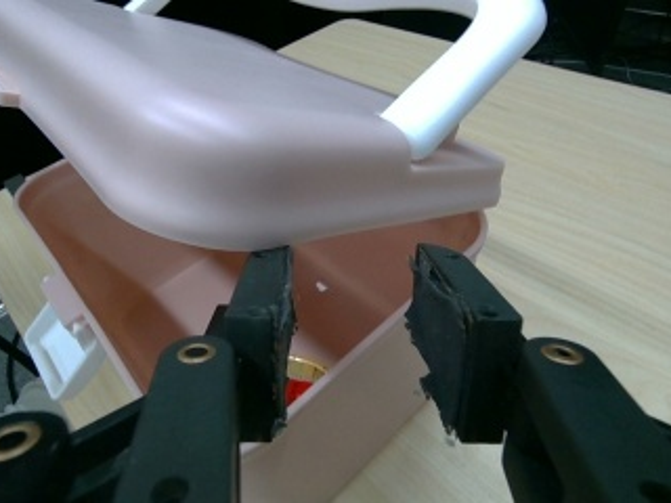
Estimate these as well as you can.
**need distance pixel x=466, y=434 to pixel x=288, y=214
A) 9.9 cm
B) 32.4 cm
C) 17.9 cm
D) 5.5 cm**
D

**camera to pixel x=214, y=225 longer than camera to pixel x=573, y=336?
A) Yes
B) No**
B

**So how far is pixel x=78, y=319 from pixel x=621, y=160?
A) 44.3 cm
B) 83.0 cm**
A

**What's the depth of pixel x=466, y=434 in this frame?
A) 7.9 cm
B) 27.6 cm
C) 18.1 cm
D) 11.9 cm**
A

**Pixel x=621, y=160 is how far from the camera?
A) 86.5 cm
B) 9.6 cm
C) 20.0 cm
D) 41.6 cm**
D

